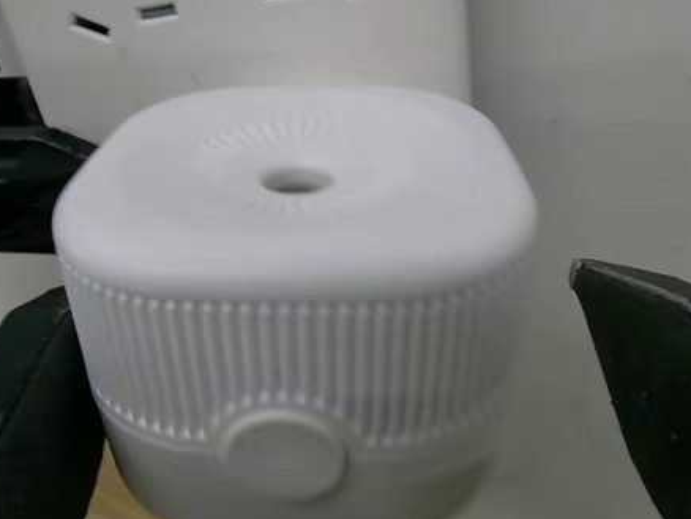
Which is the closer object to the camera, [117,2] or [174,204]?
[174,204]

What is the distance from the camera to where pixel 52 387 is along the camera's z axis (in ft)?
0.221

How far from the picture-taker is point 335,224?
64 millimetres

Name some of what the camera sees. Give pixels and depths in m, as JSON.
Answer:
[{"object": "mosquito repellent heater", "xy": [297, 272], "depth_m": 0.060}]

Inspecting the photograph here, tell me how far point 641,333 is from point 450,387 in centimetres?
3.4

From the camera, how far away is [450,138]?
0.083 m

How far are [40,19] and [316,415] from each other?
9.2 cm

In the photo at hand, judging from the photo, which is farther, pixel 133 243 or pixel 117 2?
pixel 117 2

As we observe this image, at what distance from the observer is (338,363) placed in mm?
62

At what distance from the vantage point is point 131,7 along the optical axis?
0.105m

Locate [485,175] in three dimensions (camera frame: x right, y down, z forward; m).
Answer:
(0.017, -0.010, 0.074)

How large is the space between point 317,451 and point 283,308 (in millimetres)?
15

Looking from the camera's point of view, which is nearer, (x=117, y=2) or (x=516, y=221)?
(x=516, y=221)

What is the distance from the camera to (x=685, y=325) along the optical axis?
0.076 m

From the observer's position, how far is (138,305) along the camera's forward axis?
0.061 meters

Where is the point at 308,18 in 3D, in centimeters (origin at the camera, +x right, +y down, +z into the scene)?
(-0.6, -4.2, 10.4)

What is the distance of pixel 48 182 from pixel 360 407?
0.083m

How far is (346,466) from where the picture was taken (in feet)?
0.213
